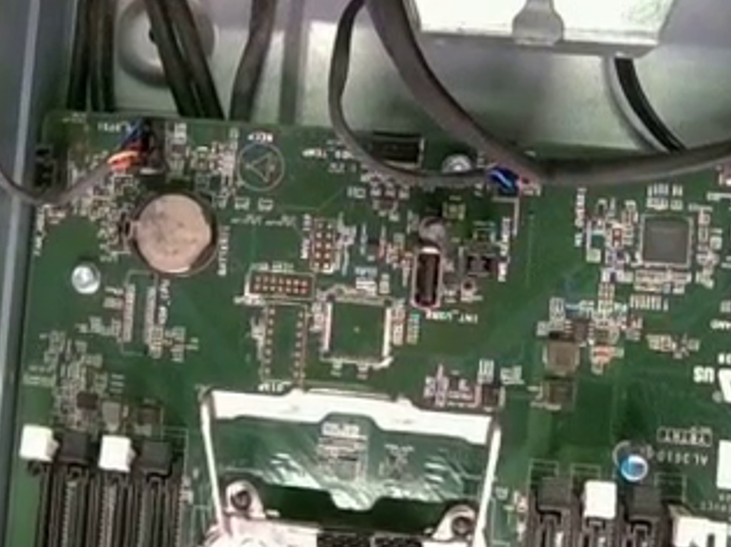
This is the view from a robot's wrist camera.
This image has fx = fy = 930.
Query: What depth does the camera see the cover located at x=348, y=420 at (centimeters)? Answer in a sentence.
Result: From the lens, the cover located at x=348, y=420 is about 23.9 cm away.
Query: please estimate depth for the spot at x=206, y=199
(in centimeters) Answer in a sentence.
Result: The spot at x=206, y=199 is at a depth of 23.8 cm.
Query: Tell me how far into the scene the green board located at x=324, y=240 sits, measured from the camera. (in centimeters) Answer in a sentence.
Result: From the lens, the green board located at x=324, y=240 is about 23.7 cm away.
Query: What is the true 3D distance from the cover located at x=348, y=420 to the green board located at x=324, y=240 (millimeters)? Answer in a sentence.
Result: The cover located at x=348, y=420 and the green board located at x=324, y=240 are 46 mm apart.
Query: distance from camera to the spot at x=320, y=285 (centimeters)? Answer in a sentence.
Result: The estimated depth of the spot at x=320, y=285 from the camera is 23.8 cm.
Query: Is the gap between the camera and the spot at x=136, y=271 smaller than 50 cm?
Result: yes
